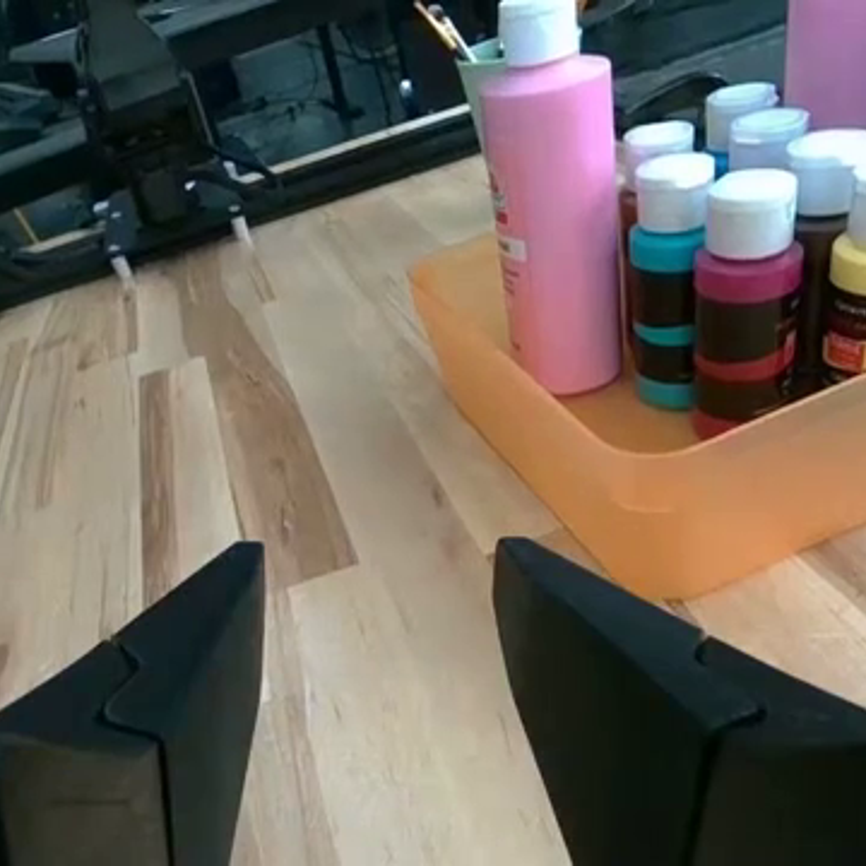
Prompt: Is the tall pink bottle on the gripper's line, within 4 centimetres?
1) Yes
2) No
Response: 2

